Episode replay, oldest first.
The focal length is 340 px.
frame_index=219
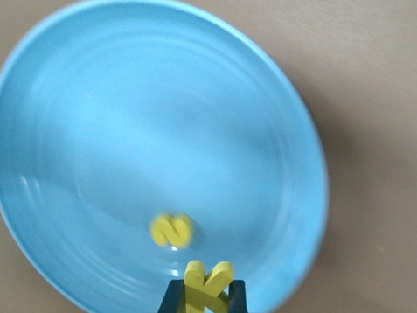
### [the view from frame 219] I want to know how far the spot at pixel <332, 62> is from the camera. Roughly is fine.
~17 cm.

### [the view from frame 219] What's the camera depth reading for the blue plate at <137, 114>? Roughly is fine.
~20 cm.

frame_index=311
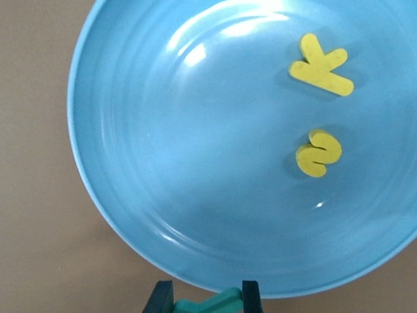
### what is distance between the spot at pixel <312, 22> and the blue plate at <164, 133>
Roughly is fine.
~10 cm.

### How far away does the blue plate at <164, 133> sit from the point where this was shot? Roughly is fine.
~19 cm.

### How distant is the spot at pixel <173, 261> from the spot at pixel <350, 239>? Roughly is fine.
~11 cm.

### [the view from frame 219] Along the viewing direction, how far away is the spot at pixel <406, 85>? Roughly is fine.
~16 cm.

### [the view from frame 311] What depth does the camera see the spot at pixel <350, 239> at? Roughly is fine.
~19 cm.

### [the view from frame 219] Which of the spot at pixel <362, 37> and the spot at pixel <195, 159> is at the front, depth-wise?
The spot at pixel <362, 37>.

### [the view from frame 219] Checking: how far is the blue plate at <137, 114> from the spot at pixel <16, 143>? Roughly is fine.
~8 cm.

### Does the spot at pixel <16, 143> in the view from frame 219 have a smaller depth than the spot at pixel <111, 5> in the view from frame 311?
Nope.

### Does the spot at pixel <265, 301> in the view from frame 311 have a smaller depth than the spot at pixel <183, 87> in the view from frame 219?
Nope.

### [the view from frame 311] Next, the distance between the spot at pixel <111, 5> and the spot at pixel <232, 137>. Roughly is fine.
~9 cm.

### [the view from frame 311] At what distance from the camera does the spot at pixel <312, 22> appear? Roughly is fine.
~16 cm.

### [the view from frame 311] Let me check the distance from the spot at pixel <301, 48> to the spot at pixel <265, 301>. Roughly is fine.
~17 cm.

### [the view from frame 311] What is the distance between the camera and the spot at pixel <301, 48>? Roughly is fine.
~16 cm.

